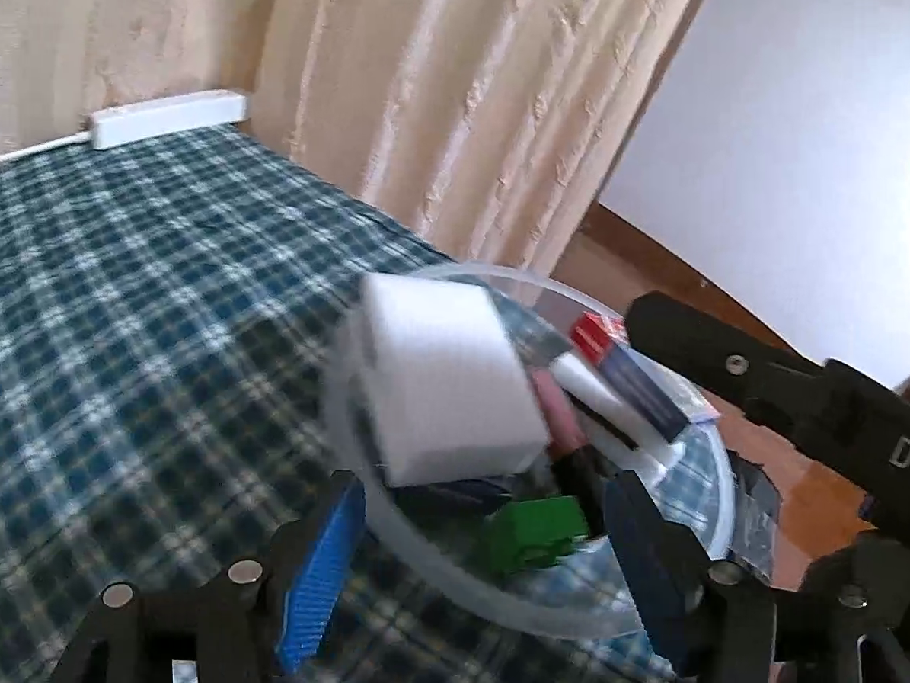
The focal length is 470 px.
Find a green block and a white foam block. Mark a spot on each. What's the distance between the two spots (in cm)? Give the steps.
Green block: pixel (528, 533), depth ~ 17.0 cm
White foam block: pixel (444, 379), depth ~ 17.0 cm
Gap across the image ~ 6.8 cm
Depth gap = 17.0 - 17.0 = 0.0 cm
Total distance = sqrt(gap across the image**2 + depth gap**2) = sqrt(6.8**2 + 0.0**2) = 6.8 cm
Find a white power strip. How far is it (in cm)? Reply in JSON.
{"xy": [122, 124], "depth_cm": 30.0}
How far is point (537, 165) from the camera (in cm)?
118.8
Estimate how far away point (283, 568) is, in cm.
7.5
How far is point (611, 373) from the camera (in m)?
0.245
